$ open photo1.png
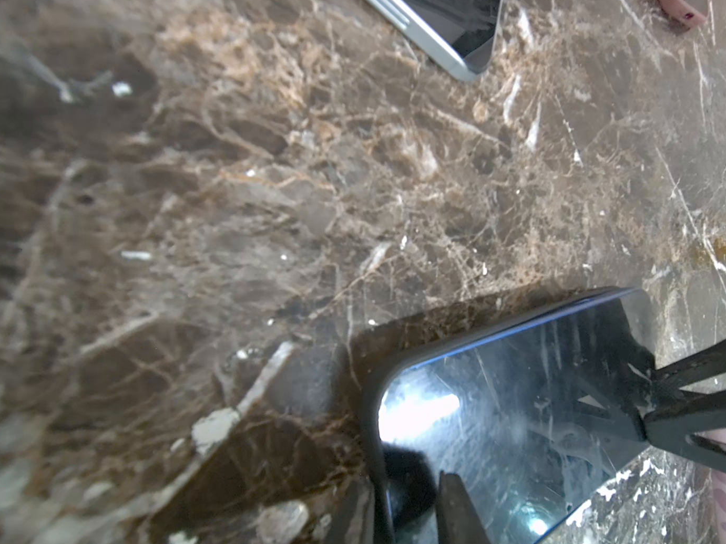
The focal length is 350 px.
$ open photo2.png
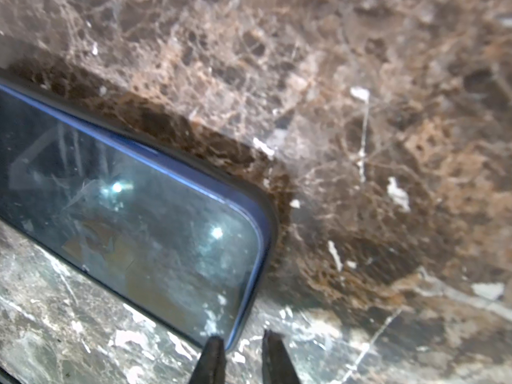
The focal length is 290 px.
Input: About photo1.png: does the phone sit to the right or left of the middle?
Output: Right.
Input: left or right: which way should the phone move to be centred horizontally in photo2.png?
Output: Right.
